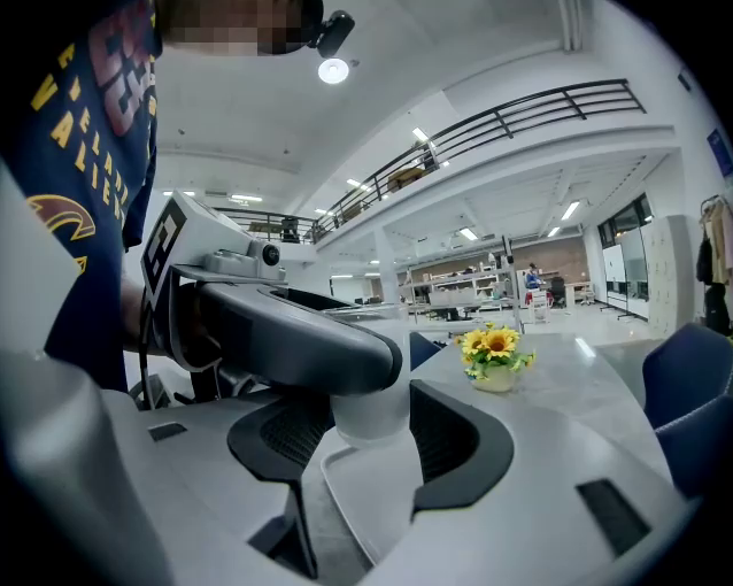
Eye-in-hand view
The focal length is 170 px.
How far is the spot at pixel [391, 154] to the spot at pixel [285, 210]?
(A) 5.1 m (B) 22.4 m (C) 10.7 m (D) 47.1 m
A
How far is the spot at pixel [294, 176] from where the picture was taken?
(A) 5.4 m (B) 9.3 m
A
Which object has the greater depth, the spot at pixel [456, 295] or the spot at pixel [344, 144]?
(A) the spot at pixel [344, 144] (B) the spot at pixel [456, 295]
A
